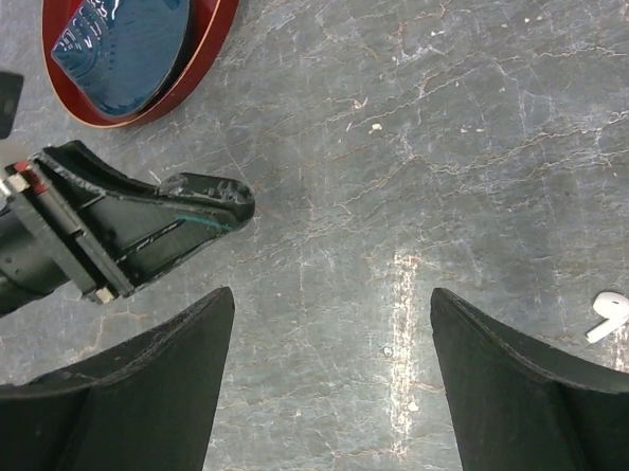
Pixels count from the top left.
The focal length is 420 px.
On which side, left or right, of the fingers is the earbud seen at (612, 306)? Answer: right
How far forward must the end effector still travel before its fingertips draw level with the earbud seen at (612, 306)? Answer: 1.4 inches
